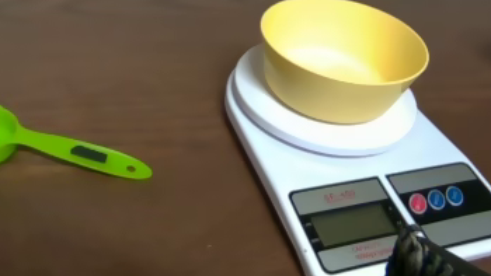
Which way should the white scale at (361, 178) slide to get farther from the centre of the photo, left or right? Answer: right
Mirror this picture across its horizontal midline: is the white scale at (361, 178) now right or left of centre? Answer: right
